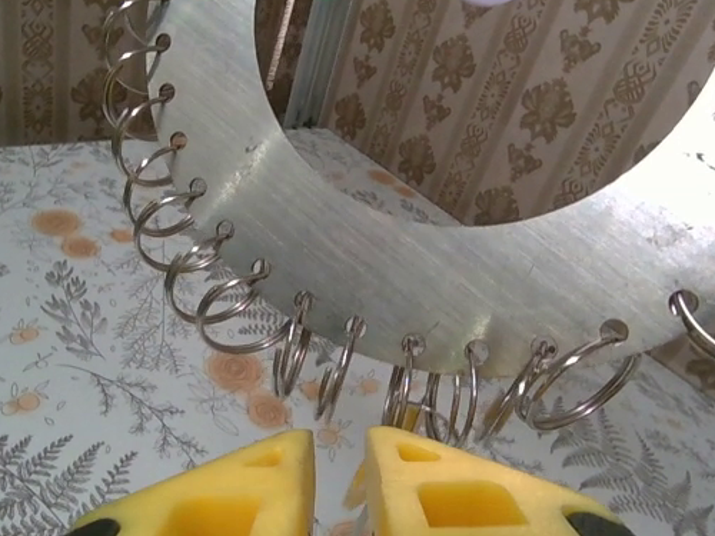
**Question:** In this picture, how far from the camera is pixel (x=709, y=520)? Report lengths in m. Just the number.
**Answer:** 0.414

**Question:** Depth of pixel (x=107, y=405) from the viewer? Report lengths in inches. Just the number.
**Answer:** 13.4

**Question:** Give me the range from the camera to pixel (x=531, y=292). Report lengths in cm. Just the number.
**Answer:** 9.9

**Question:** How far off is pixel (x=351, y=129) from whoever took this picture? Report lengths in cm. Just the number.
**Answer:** 85.1

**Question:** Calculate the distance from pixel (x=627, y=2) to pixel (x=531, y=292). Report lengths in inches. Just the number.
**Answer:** 22.7

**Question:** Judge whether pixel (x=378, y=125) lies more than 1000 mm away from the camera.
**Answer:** No.

